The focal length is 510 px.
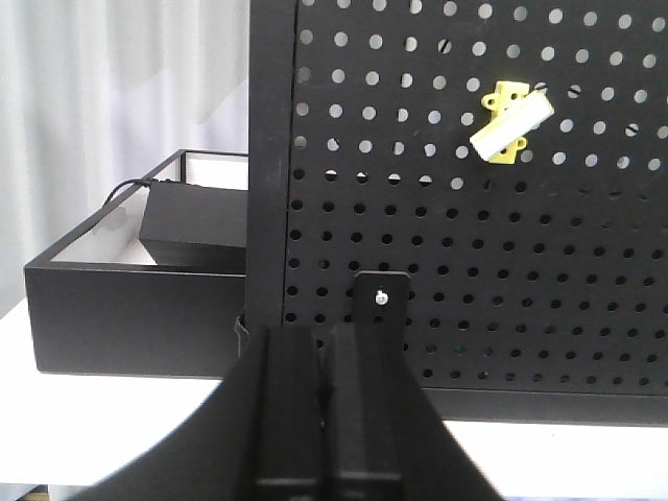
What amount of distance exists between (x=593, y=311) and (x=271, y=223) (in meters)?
0.18

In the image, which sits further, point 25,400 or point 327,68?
point 25,400

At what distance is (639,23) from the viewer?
0.23 m

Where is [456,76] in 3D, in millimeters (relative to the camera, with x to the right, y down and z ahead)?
(62, -70, 239)

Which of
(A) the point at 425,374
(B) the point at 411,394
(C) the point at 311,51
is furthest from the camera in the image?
(A) the point at 425,374

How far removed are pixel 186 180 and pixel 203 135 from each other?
0.974 feet

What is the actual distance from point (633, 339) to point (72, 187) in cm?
97.4

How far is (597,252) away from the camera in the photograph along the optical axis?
271 millimetres

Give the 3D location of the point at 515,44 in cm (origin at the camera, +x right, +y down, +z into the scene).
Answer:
(8.7, -8.3, 23.4)

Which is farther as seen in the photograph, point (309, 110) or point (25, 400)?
point (25, 400)

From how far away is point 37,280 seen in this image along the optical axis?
29.7 cm

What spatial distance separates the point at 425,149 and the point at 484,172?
0.03 m

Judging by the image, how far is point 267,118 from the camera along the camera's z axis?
0.24 m

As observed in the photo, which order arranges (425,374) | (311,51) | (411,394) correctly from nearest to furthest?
(411,394) → (311,51) → (425,374)

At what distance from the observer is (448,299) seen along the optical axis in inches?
10.86

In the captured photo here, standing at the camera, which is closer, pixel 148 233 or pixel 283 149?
pixel 283 149

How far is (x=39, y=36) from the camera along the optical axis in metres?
0.90

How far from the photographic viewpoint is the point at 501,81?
239mm

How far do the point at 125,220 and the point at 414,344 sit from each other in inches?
11.07

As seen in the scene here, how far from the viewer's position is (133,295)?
0.30 meters

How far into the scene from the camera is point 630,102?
0.797ft

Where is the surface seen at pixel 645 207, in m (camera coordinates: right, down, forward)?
(0.163, -0.011, 0.261)

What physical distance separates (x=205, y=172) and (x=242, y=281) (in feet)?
1.37
